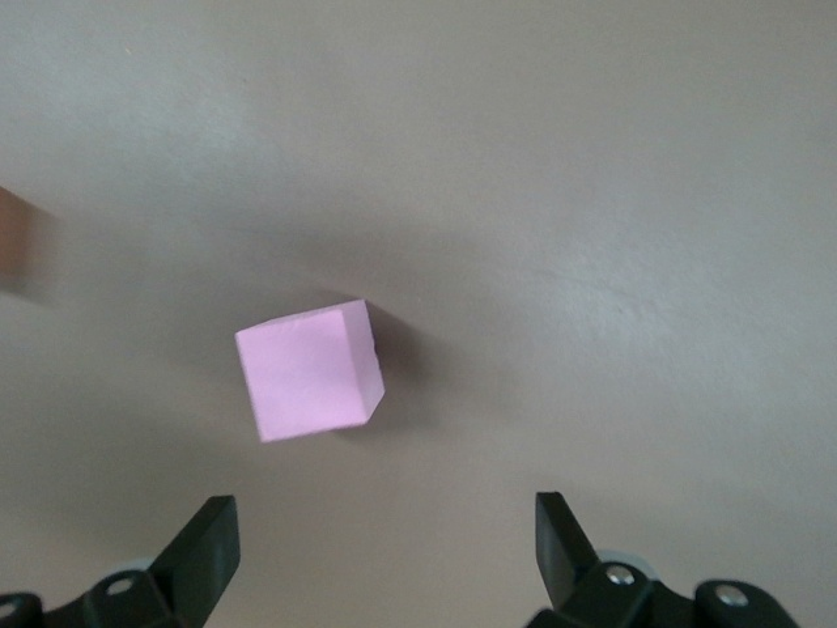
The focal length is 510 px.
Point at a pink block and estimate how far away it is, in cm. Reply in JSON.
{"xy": [311, 372], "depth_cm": 26.5}
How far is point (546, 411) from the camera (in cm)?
31.4
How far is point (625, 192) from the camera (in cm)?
29.5
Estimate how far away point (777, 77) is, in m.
0.28
